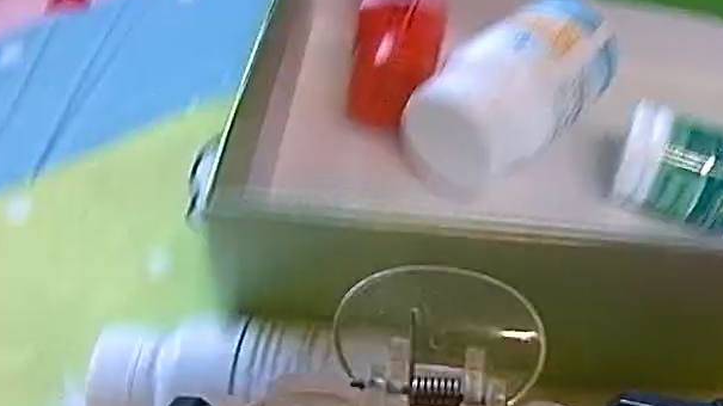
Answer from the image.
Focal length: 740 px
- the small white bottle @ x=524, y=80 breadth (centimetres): 5.0
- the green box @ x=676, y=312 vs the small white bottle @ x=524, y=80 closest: green box
